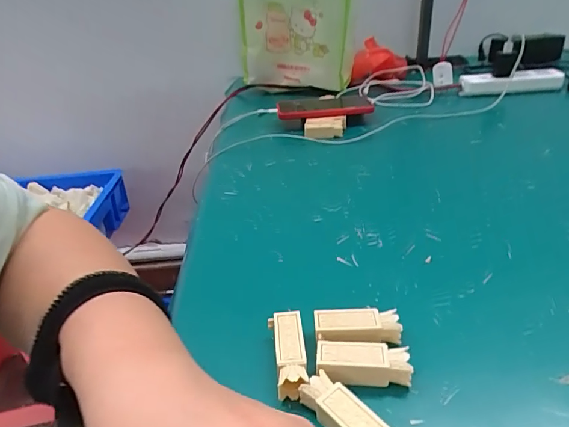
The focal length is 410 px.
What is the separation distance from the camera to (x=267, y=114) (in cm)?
74.9

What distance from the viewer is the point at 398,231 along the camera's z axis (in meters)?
0.433

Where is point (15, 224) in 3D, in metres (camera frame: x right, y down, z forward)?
(-0.157, 0.006, 0.242)

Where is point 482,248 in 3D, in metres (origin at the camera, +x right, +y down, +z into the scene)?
(0.184, 0.032, 0.385)

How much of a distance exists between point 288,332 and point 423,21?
895 millimetres

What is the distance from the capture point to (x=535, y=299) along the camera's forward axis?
1.081 feet

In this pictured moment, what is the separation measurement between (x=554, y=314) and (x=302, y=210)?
0.256 m

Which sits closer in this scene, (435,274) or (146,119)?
(435,274)

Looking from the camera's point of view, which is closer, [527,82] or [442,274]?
[442,274]

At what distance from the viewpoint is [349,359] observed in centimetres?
26.8

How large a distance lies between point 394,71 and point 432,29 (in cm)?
15.7

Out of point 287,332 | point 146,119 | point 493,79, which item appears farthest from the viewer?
point 146,119

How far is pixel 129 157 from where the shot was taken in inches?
59.32

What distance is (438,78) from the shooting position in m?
0.825

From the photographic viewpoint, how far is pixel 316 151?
63.7cm

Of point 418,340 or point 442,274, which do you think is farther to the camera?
point 442,274

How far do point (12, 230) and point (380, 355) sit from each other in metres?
0.236

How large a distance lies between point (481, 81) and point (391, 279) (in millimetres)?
640

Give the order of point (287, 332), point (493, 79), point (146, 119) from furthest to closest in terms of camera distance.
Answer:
point (146, 119), point (493, 79), point (287, 332)

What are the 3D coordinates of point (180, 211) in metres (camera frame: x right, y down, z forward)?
(-0.321, -0.007, 1.280)

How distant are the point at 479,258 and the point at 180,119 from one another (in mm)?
1069

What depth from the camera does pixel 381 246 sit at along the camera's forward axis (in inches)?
15.92

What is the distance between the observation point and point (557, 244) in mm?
388
